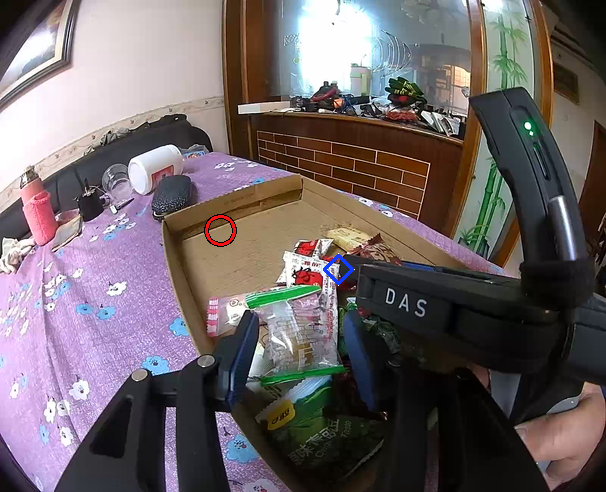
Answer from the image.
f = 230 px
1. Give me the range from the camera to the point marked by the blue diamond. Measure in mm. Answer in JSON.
{"result_mm": 168}
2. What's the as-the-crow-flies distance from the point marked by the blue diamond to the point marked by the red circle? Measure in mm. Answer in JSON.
{"result_mm": 175}
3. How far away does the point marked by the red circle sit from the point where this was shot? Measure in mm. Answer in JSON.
{"result_mm": 280}
